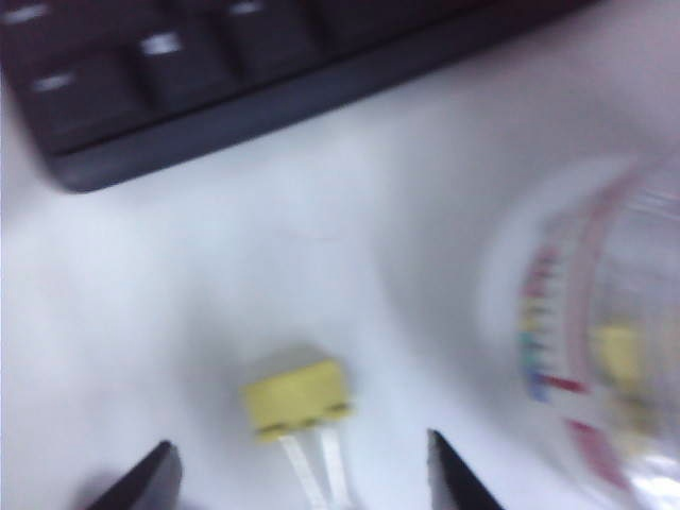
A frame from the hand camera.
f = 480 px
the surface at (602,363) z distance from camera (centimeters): 9
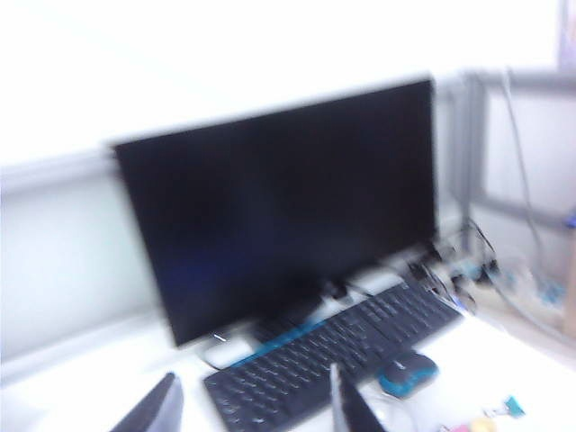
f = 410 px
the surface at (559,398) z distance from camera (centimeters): 56
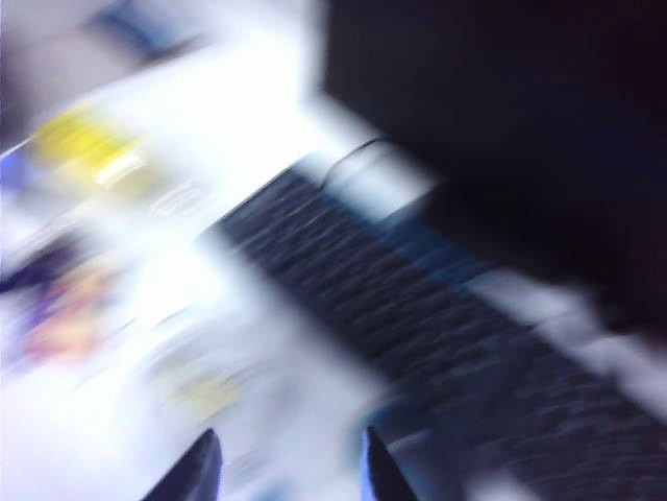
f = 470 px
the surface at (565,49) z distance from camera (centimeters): 29
